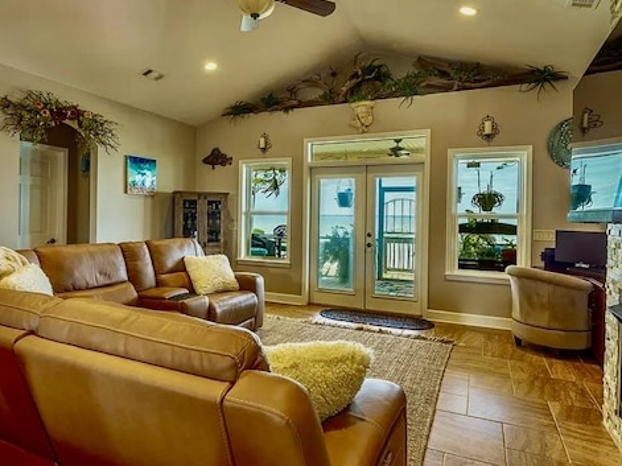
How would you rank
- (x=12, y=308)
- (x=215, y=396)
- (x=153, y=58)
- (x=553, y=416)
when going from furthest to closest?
(x=153, y=58) → (x=553, y=416) → (x=12, y=308) → (x=215, y=396)

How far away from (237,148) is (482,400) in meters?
4.57

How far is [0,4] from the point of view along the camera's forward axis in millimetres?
3082

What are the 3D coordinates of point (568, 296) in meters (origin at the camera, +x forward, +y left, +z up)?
(3.72, -2.20, -0.54)

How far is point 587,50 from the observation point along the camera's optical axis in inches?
151

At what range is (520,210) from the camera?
15.6 ft

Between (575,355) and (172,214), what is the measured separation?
5.05m

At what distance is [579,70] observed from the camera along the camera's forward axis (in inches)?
169

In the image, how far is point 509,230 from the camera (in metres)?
4.86

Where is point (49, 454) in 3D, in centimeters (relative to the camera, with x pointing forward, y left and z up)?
(140, 88, -75)

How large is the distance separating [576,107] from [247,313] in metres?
3.16

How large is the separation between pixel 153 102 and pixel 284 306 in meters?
3.20

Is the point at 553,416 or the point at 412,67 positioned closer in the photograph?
the point at 553,416

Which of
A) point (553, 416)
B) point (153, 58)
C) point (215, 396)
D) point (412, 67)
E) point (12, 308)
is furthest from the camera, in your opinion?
point (412, 67)

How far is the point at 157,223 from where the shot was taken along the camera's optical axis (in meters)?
5.82

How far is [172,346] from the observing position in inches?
41.0

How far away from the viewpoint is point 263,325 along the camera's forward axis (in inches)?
180

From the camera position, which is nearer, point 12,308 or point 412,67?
point 12,308

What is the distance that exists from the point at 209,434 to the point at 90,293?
9.54 feet

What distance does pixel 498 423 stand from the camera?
2.67 m

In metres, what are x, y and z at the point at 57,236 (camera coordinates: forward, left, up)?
(5.19, 3.24, -0.05)

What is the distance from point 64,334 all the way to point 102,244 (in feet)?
9.57

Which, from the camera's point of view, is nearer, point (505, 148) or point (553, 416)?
point (553, 416)
